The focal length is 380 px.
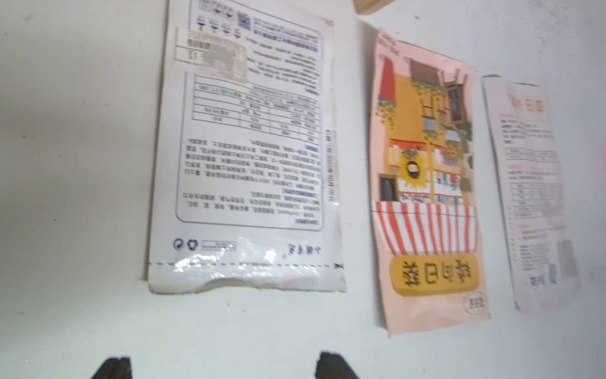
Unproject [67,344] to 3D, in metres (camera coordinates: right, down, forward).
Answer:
(-0.088, 0.054, 0.132)

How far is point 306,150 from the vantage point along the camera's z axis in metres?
0.214

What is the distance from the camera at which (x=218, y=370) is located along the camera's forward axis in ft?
0.559

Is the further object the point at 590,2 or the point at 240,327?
the point at 590,2

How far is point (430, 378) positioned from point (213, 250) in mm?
165

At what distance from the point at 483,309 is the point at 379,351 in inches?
4.17

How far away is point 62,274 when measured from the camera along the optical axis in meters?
0.132

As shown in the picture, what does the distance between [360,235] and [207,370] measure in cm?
11.2

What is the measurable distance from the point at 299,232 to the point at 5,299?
0.133m

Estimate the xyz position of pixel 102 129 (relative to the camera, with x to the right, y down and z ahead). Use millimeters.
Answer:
(-84, -23, 145)

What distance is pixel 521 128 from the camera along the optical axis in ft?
1.206

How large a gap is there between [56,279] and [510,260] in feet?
1.043

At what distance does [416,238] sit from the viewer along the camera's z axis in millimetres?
264

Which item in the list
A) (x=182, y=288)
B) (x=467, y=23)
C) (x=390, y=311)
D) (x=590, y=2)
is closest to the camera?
(x=182, y=288)

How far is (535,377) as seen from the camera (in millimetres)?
336

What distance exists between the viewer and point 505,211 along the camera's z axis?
0.337 m

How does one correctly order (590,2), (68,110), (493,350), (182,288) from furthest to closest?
1. (590,2)
2. (493,350)
3. (182,288)
4. (68,110)

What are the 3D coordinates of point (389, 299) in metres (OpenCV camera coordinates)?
(0.047, 0.059, 0.243)

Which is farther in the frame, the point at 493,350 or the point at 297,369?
the point at 493,350

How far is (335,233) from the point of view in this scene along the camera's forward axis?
0.724 feet

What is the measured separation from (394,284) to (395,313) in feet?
0.051

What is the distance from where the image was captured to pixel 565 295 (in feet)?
1.254

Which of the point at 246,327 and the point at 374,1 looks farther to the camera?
the point at 374,1
